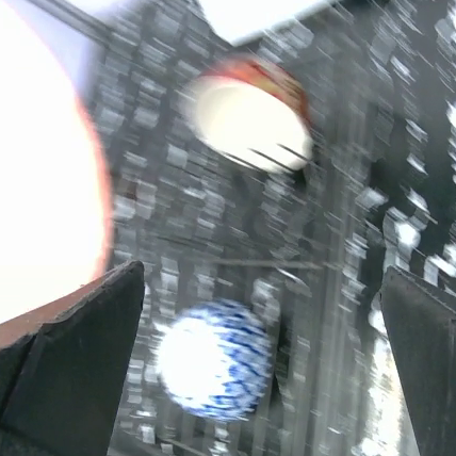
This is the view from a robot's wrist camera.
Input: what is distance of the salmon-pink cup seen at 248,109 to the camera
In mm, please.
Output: Around 364 mm.
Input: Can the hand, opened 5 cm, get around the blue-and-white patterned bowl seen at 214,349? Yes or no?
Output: No.
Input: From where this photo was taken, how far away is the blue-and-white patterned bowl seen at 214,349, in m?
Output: Around 0.370 m.
